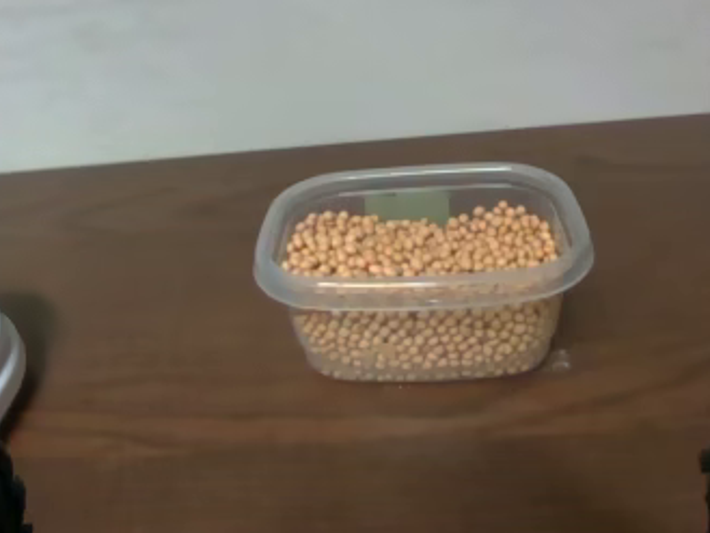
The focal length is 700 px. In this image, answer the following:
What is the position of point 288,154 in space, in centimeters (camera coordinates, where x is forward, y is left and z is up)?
(61.3, 5.9, 9.9)

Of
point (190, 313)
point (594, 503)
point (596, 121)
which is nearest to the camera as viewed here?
point (594, 503)

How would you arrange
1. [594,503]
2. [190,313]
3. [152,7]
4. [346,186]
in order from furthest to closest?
1. [152,7]
2. [190,313]
3. [346,186]
4. [594,503]

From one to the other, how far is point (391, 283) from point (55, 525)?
179mm

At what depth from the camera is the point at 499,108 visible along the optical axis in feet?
1.98

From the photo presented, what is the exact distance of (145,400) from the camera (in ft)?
1.20

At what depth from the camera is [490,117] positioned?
60.8 cm

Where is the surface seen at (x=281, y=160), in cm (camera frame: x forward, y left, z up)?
(60.0, 6.3, 9.1)

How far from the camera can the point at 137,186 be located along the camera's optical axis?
1.928 ft

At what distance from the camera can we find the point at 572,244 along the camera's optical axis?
12.43 inches

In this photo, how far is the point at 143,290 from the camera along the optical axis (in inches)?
17.89

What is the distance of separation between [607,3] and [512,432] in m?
0.39

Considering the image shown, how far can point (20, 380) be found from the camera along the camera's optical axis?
367mm

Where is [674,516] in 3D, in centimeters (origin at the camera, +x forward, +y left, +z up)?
(27.7, -12.5, -9.8)

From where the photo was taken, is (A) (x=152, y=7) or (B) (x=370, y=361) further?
(A) (x=152, y=7)

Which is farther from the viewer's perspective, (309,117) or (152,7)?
(309,117)

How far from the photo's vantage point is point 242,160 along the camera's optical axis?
60.9 centimetres

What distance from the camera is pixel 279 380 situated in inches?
14.43

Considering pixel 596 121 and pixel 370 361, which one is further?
pixel 596 121

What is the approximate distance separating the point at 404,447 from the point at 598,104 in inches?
15.87

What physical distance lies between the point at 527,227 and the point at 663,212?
16.3 centimetres

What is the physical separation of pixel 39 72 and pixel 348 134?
0.27m

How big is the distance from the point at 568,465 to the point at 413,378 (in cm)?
8.4
